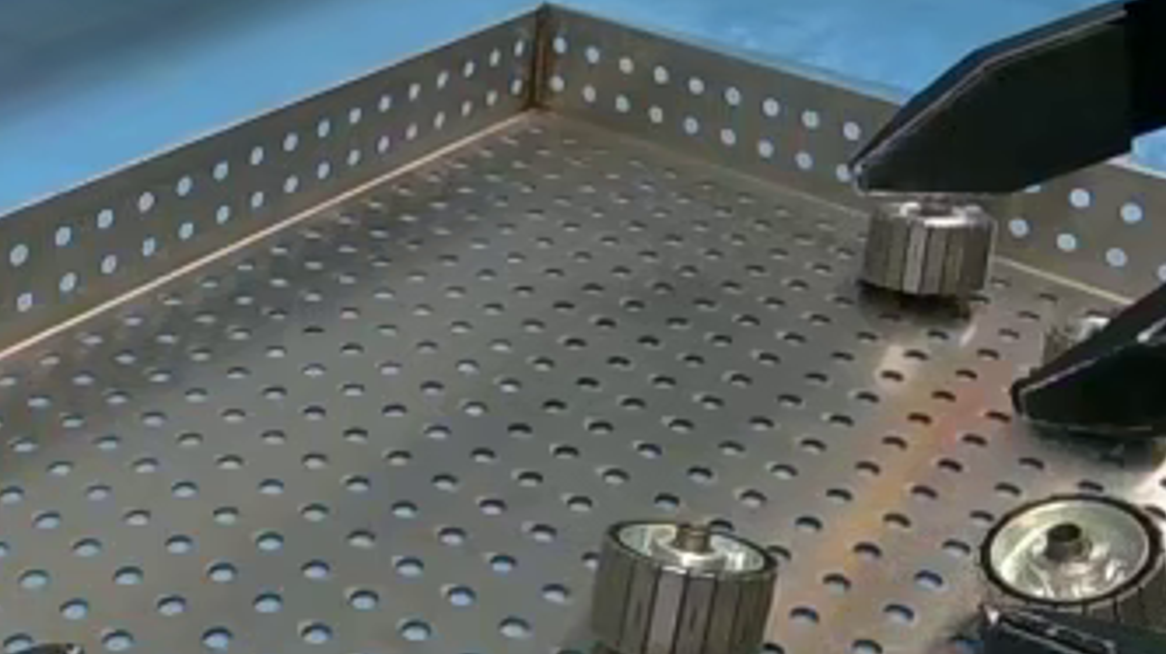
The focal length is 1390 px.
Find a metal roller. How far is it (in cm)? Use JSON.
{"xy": [688, 592], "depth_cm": 25.8}
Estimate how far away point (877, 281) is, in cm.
40.4
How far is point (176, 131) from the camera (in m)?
0.51
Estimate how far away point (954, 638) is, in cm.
29.0
